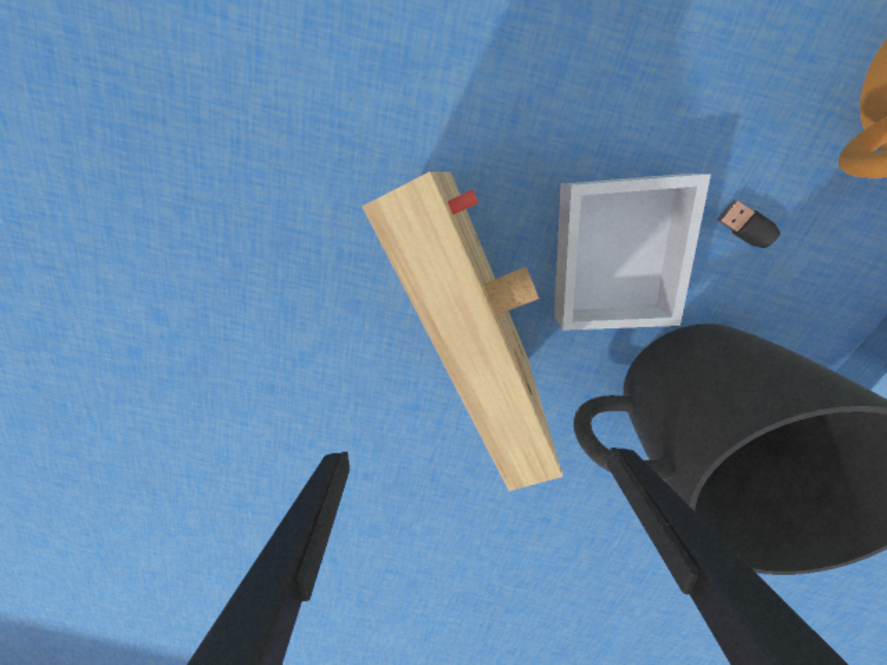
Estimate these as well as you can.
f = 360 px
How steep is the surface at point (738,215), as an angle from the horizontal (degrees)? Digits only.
1
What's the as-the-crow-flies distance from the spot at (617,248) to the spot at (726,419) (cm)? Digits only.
10.2
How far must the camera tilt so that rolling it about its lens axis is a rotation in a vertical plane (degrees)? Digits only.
66
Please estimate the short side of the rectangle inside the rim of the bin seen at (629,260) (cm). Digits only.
5.4
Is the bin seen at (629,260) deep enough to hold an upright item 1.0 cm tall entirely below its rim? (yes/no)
Yes.
